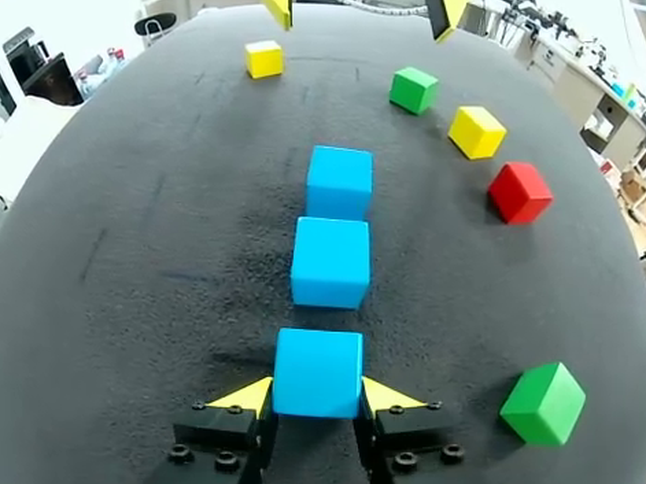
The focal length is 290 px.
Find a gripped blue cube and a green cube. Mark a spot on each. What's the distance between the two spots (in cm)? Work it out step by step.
Gripped blue cube: at (318, 362), depth ≈ 9.4 cm
Green cube: at (413, 91), depth ≈ 19.4 cm
Gap in the image plane ≈ 19.6 cm
Depth gap = 19.4 − 9.4 = 10.0 cm
Distance = √(gap in the image plane² + depth gap²) = √(19.6² + 10.0²) = 22.0 cm
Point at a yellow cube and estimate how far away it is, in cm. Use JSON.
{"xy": [476, 132], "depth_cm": 17.0}
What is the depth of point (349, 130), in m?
0.195
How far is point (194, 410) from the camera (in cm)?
7.6
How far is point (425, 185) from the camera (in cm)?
17.4
